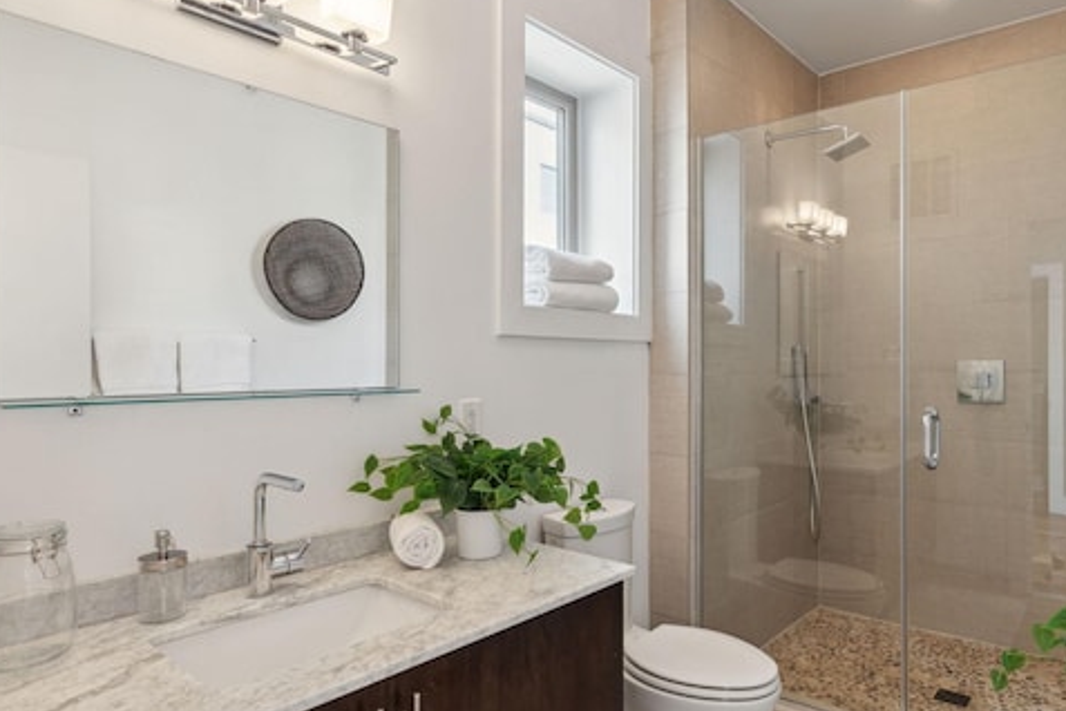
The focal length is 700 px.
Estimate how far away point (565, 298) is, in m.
2.135
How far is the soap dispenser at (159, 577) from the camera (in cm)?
123.4
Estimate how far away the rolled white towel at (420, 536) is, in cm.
156.1
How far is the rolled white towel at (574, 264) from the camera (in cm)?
209.0
